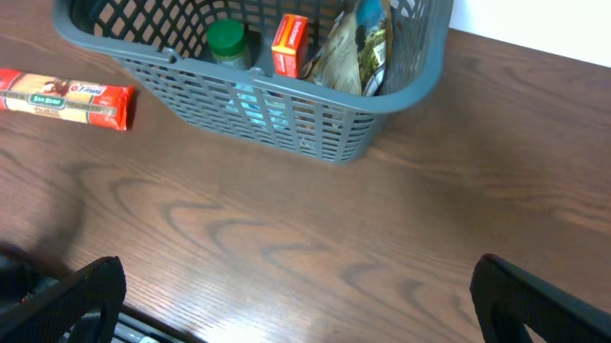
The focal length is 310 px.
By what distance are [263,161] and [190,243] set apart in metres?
0.190

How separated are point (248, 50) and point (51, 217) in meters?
0.466

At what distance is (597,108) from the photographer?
586 millimetres

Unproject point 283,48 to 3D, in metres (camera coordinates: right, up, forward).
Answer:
(-0.028, 0.176, 0.444)

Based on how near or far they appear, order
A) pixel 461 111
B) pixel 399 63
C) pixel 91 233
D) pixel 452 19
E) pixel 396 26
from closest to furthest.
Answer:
1. pixel 399 63
2. pixel 396 26
3. pixel 91 233
4. pixel 461 111
5. pixel 452 19

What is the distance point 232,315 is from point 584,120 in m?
0.724

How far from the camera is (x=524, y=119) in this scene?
0.583 meters

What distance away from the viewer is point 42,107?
1.964 ft

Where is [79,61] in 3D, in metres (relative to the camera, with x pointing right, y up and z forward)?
(-0.486, 0.238, 0.669)

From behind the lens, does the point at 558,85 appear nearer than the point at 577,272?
No

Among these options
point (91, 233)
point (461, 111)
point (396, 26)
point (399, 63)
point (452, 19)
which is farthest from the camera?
point (452, 19)

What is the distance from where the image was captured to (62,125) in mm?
613

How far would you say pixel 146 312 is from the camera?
0.489 m

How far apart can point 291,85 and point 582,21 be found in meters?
0.617

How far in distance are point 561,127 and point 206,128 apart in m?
0.666

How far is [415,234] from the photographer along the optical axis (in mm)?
516

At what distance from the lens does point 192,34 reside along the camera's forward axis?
56.4 cm

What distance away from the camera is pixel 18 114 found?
625mm

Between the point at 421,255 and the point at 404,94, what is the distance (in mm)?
317

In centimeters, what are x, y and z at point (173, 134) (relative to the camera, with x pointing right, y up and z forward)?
(-25.0, 6.8, 59.8)

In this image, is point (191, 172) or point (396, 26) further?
point (191, 172)

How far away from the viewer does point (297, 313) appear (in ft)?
1.576
